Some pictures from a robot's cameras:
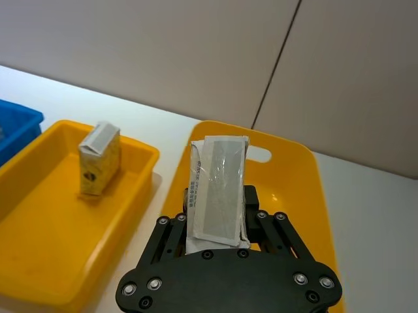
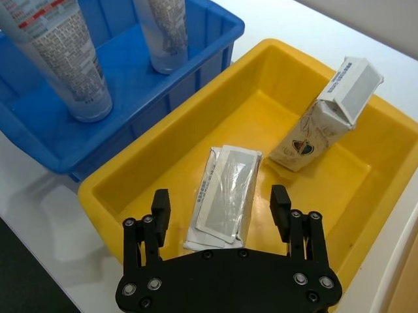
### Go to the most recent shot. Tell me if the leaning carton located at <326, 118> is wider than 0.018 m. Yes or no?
yes

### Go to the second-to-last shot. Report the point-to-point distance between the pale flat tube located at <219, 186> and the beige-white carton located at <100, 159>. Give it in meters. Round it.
0.25

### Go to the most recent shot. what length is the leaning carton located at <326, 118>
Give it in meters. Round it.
0.11

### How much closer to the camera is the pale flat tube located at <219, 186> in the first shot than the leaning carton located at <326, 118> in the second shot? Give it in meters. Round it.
0.04

